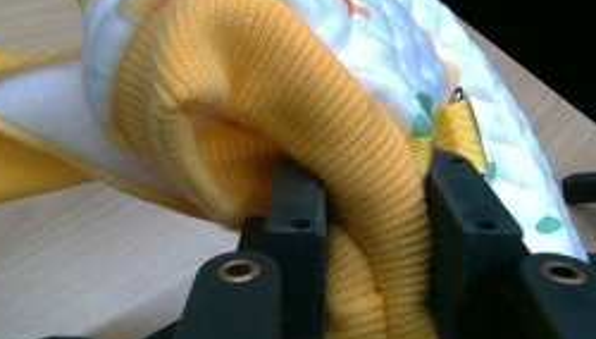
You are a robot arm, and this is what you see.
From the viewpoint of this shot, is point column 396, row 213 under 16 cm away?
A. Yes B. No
A

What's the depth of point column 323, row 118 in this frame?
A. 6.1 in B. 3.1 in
B

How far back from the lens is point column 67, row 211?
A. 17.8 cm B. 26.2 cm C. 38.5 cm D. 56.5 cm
B

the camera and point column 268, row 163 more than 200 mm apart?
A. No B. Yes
A

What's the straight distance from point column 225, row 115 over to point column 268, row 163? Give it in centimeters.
1.3 cm.

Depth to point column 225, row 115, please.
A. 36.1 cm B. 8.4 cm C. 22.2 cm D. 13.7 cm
B

